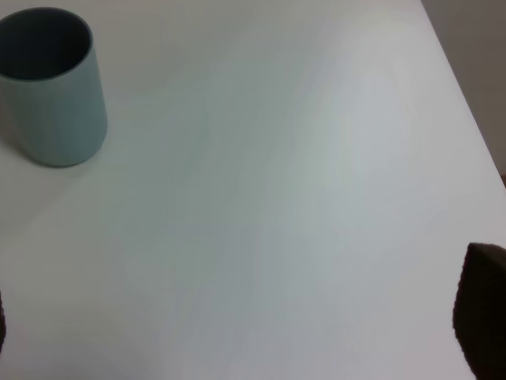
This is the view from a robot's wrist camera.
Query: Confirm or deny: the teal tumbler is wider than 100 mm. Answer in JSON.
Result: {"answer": false}
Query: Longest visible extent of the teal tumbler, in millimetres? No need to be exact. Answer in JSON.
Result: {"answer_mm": 109}
